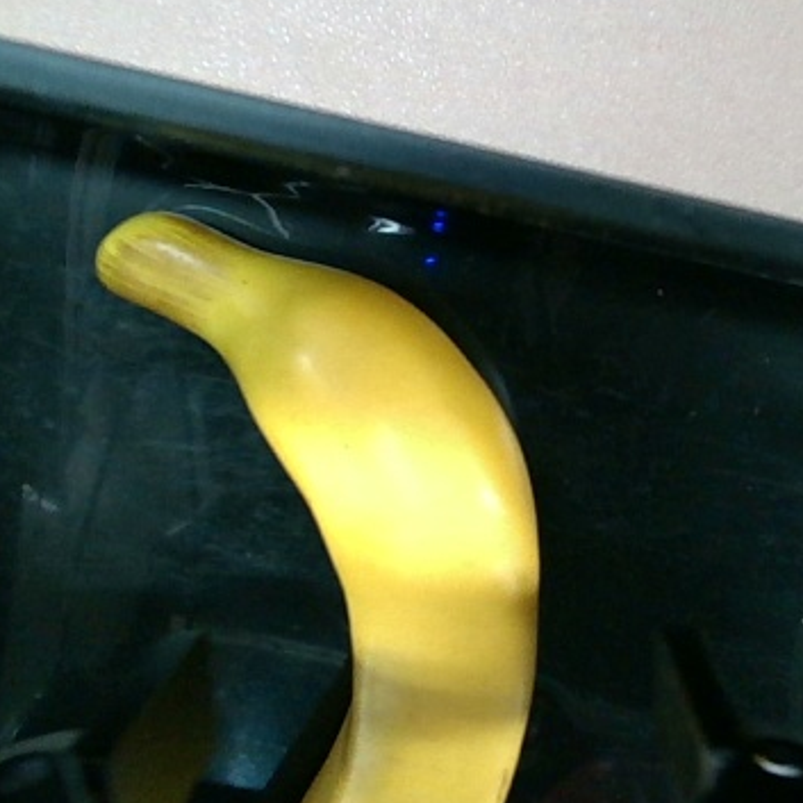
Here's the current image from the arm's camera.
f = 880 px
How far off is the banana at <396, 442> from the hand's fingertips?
It measures 4.5 cm.
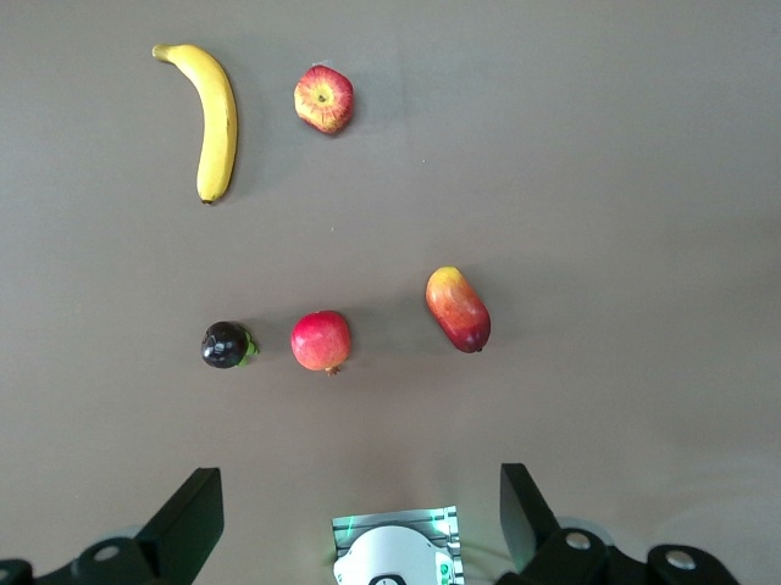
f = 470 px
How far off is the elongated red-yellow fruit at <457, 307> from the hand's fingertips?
It measures 44.9 cm.
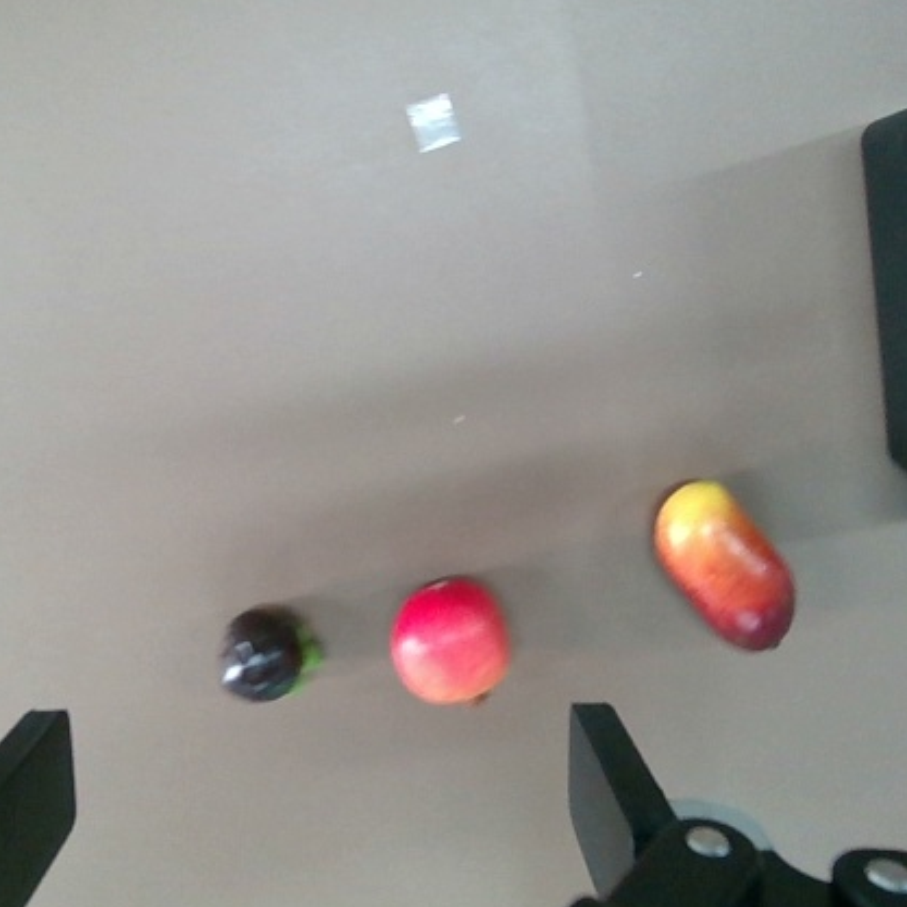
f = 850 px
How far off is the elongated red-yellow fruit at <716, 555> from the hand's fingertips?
It measures 42.4 cm.
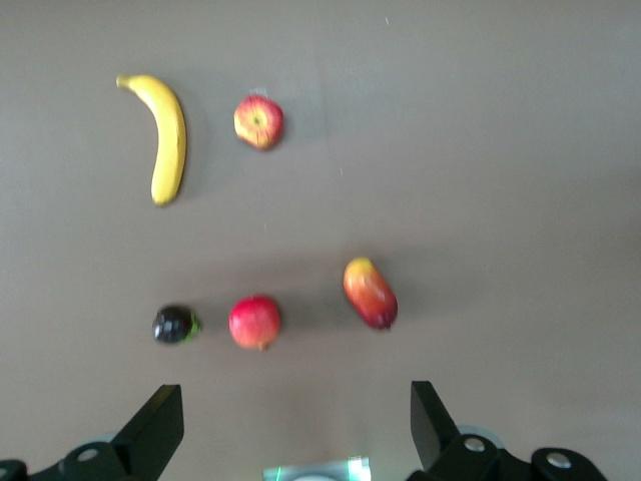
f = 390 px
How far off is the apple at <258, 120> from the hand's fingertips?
It measures 44.3 cm.
